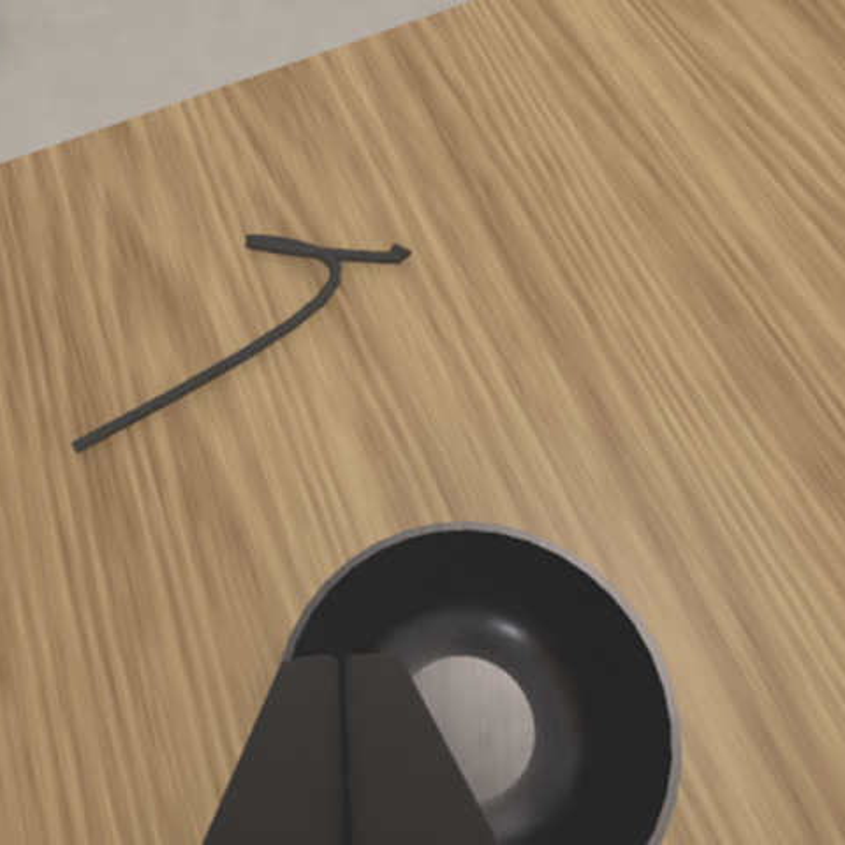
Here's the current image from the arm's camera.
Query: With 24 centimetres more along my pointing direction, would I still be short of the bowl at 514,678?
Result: no
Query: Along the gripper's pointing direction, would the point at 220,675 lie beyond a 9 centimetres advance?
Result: yes
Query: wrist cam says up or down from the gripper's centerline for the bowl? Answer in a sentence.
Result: Move down in the image.
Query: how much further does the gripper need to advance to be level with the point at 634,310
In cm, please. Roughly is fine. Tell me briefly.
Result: Around 30 centimetres forward.
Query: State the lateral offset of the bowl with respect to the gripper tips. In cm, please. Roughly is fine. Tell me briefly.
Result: Roughly 7 centimetres right.
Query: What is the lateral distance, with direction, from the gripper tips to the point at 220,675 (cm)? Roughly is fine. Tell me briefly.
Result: Should be 4 centimetres left.
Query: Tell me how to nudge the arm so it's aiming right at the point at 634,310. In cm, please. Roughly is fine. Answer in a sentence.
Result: Move 14 centimetres right and 0 centimetres up to align with the point at 634,310.
